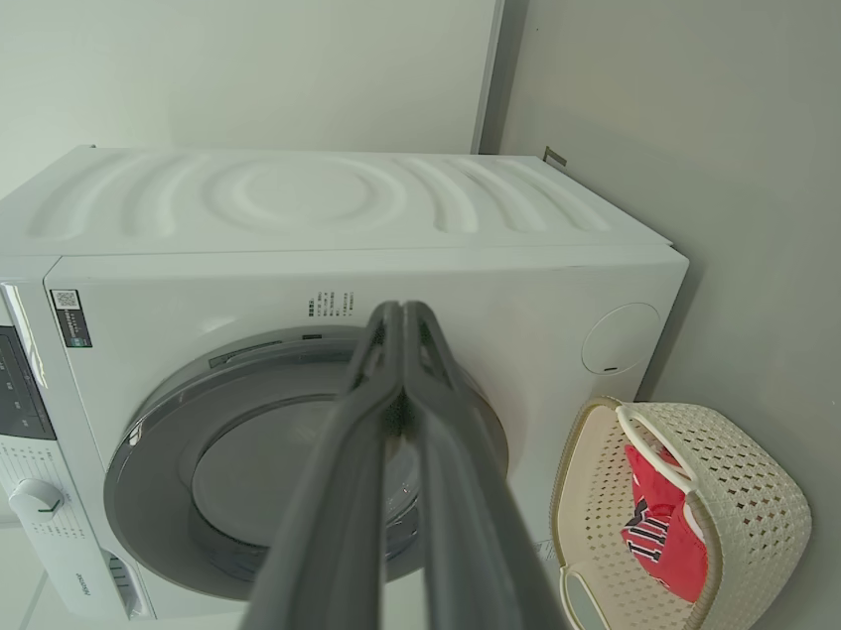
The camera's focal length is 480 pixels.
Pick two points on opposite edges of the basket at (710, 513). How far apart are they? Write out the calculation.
Physical size ≈ 29.2 cm
Opposite edges: (552, 513), (809, 513)
Size in the image = 809 - 552 = 257 px
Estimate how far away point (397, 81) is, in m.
1.004
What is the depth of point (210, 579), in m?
0.631
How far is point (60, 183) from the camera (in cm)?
64.6
